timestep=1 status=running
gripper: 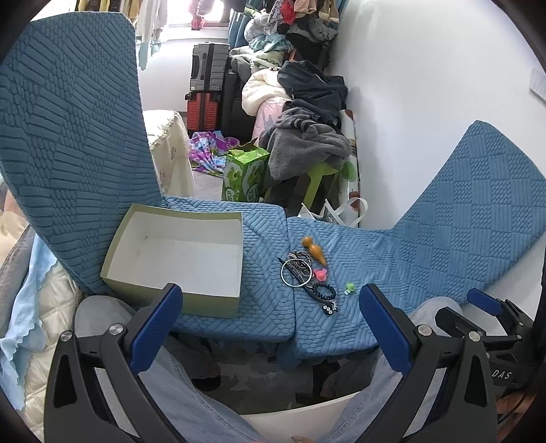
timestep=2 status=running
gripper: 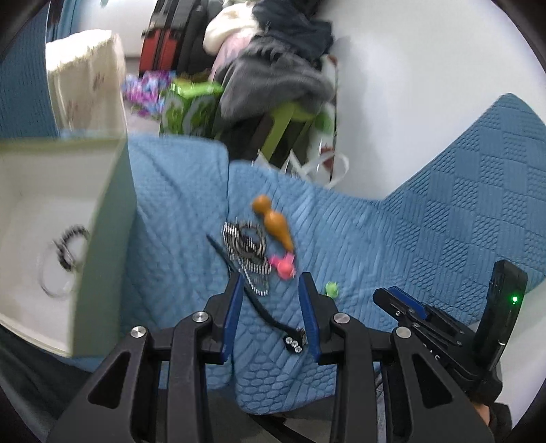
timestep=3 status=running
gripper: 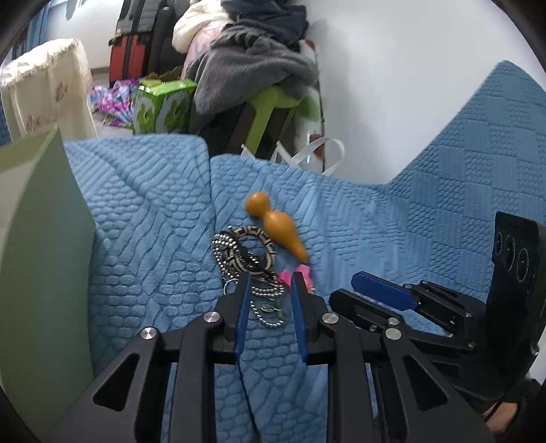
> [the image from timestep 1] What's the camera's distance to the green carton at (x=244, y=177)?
Close to 894 millimetres.
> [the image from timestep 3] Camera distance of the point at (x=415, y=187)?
The depth is 337 millimetres.
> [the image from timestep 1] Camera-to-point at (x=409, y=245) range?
Roughly 530 millimetres from the viewpoint.
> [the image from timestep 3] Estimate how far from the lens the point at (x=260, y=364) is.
I'd say 139 millimetres.
